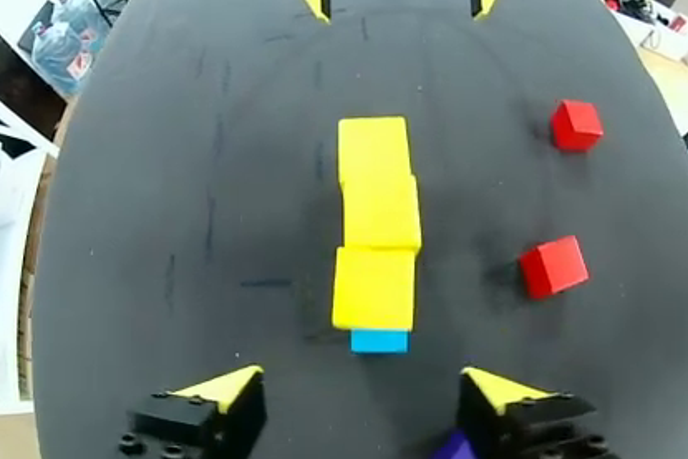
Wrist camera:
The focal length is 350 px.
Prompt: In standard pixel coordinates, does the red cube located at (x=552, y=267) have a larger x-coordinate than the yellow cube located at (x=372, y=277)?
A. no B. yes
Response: B. yes

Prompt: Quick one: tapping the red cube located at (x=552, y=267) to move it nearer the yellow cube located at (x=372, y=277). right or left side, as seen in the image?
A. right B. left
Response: A. right

